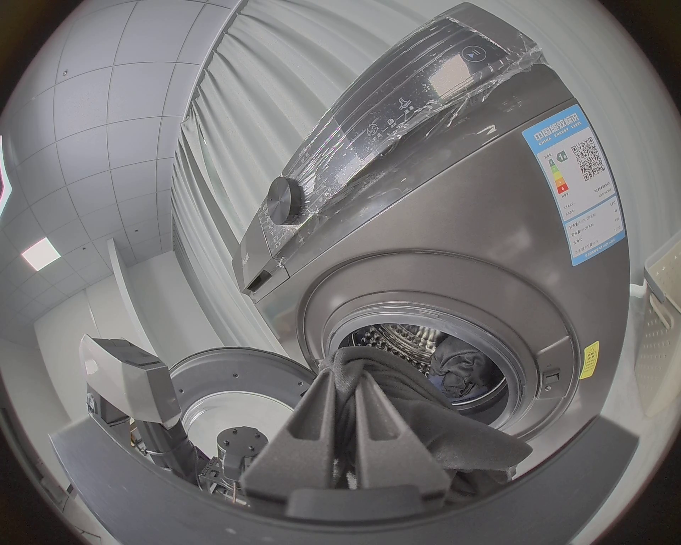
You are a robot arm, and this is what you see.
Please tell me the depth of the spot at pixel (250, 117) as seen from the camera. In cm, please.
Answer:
approx. 85.2 centimeters
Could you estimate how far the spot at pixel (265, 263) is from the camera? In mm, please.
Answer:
approx. 291 millimeters
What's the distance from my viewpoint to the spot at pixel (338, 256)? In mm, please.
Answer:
approx. 213 millimeters
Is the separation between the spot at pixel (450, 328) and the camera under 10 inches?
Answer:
yes
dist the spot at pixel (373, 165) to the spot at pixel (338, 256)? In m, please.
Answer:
approx. 0.106 meters
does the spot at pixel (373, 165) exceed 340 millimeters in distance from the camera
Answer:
no
